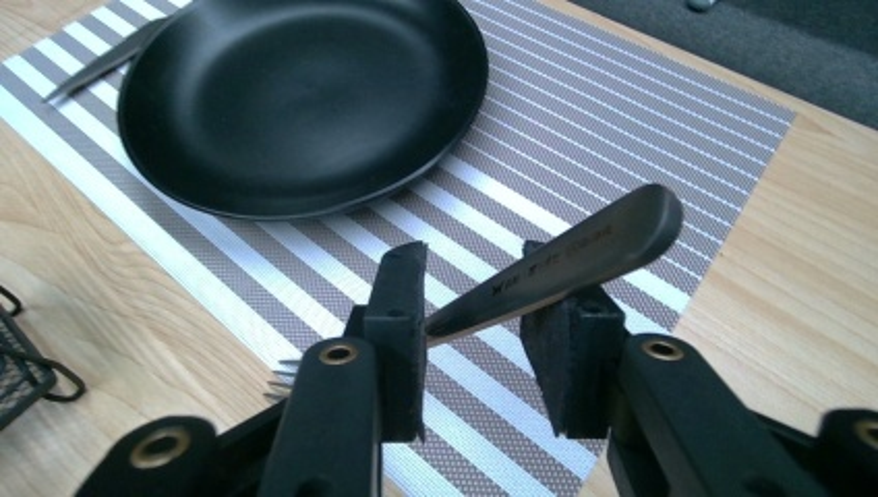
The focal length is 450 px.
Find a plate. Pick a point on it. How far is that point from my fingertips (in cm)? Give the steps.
Where the fingertips would meet: at (473, 274), depth ~ 11.2 cm
Plate: at (301, 94), depth ~ 27.8 cm
Ahead = object depth - fingertip depth = 27.8 - 11.2 = 16.6 cm
Right of the fingertips ~ -9.4 cm
Down from the fingertips ~ -10.2 cm
Straight-line distance = sqrt(ahead**2 + right**2 + down**2) = sqrt(16.6**2 + (-9.4)**2 + (-10.2)**2) = 21.6 cm
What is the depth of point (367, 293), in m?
0.223
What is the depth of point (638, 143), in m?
0.262
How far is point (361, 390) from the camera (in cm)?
6.2
